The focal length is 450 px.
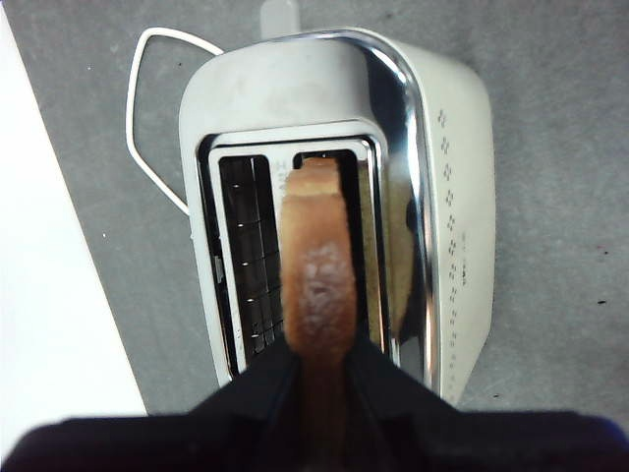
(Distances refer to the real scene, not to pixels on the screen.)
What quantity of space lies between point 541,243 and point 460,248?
5.28 inches

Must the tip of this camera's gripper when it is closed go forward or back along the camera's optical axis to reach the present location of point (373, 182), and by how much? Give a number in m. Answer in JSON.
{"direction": "forward", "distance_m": 0.081}

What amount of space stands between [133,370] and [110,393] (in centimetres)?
5.7

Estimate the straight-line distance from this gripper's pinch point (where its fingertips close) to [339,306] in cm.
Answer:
3.5

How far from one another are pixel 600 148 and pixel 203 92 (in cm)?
27.3

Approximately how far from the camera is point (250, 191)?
0.929 feet

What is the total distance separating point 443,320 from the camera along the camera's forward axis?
9.22 inches

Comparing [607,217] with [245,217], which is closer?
[245,217]

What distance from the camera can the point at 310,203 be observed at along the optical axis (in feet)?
0.35

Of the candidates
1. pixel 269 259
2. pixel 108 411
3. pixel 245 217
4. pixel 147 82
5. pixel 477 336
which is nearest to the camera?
pixel 245 217

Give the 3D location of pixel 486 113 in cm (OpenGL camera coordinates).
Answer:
(12.2, 9.1, -33.1)

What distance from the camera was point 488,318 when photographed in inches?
14.52

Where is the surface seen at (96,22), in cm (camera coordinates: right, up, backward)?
(-27.1, 25.8, -53.9)

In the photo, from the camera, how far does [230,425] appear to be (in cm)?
6.2

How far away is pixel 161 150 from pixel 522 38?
0.40 meters

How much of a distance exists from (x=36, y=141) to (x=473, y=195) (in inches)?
22.72

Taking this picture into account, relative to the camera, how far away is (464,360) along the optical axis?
290 mm

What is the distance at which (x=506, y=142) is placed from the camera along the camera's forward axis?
1.145ft

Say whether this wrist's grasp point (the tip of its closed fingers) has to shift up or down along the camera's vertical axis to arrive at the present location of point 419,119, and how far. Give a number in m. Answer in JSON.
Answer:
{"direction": "up", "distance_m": 0.080}

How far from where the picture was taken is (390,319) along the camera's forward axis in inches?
8.91

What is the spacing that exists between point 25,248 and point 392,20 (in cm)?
51.3

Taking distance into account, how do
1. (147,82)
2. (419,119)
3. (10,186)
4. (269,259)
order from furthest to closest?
(10,186) → (147,82) → (269,259) → (419,119)

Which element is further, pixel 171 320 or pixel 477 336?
pixel 171 320

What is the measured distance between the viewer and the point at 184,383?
0.65 metres

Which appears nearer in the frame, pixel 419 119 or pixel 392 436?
pixel 392 436

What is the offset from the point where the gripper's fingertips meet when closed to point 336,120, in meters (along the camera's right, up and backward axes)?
(0.007, 0.083, -0.083)

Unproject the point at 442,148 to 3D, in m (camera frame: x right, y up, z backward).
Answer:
(0.061, 0.044, -0.226)
